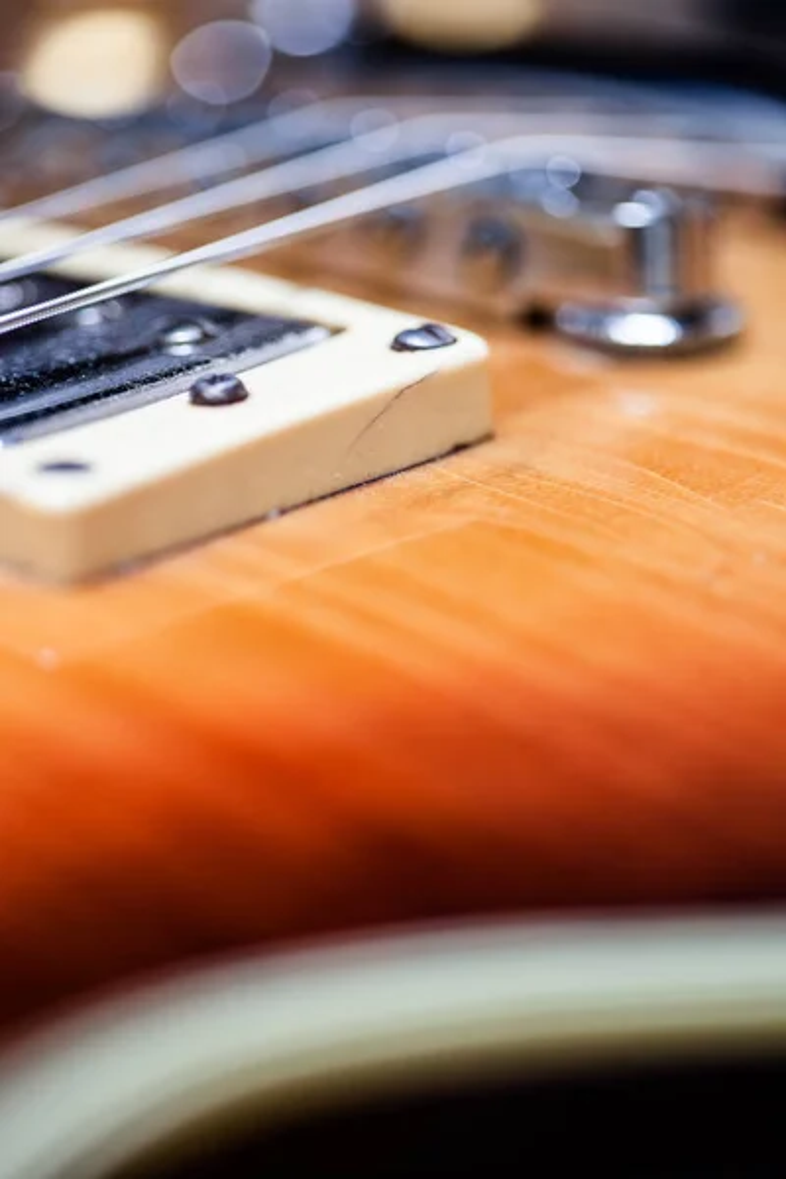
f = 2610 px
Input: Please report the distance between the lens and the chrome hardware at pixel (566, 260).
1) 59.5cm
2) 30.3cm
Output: 2
